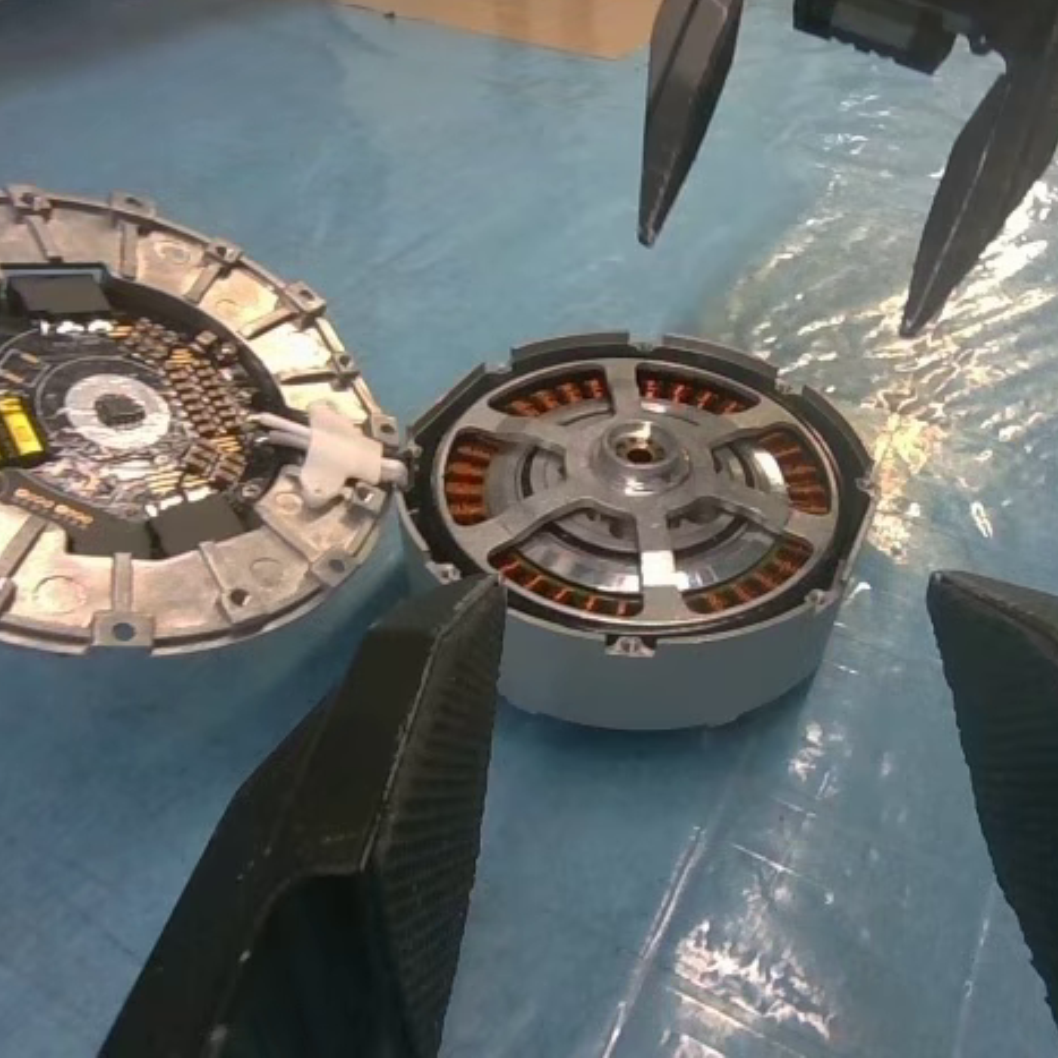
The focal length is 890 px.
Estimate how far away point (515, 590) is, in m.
0.156
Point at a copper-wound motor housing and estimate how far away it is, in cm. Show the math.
Position in the image: (664, 501)
Opposite edges: (399, 498), (852, 563)
Size in pixels = √((852 − 399)² + (563 − 498)²) = 458 px
True size ≈ 8.7 cm
Distance from the camera = focal length × true size / size in pixels = 890 × 8.7 / 458 = 16.9 cm
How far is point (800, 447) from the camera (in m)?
0.190
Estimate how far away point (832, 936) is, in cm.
14.7
